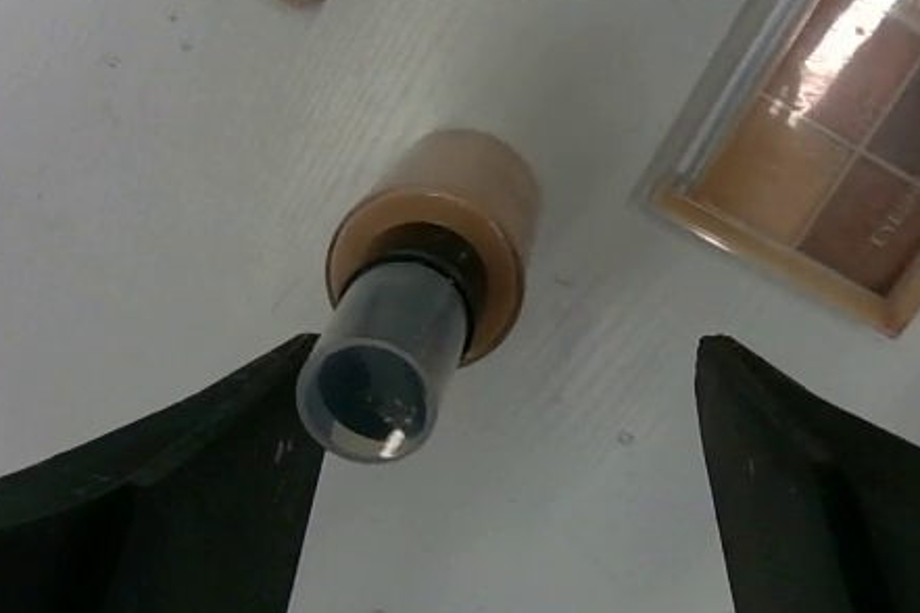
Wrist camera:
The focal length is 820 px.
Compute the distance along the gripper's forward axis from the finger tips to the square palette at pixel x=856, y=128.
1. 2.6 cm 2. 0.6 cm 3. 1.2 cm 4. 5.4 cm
4
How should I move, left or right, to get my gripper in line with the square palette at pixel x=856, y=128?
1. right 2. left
1
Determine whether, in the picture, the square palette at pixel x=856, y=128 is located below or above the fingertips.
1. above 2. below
1
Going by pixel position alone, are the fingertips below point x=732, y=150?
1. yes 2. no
1
